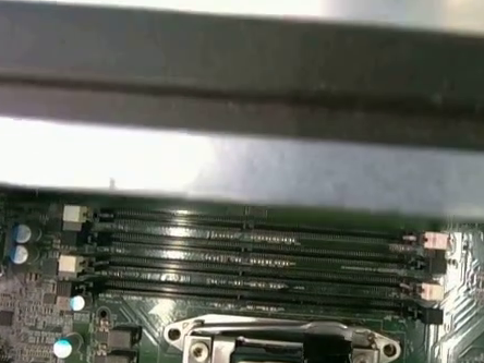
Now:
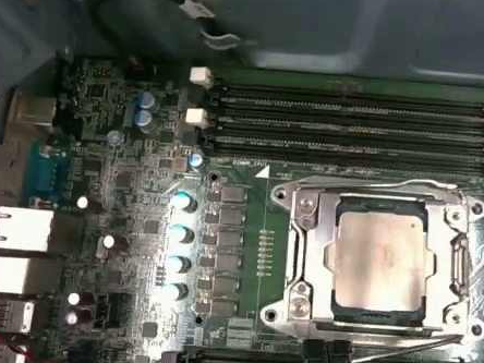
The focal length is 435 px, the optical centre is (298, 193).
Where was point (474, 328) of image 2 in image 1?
out of view
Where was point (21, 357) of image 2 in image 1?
out of view
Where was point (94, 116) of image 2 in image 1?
out of view
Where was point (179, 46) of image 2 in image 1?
hidden
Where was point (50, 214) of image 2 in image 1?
out of view
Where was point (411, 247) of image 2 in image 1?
out of view
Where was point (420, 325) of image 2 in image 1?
out of view
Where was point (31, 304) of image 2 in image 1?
out of view
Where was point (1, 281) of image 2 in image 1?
out of view
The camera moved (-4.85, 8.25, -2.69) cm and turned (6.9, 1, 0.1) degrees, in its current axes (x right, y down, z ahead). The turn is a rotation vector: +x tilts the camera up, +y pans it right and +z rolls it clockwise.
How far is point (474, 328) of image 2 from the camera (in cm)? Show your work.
Match in image 1: out of view, so can't triangulate
Estimated depth ≈ 19.7 cm
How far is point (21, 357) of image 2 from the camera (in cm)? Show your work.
Match in image 1: out of view, so can't triangulate
Estimated depth ≈ 17.5 cm
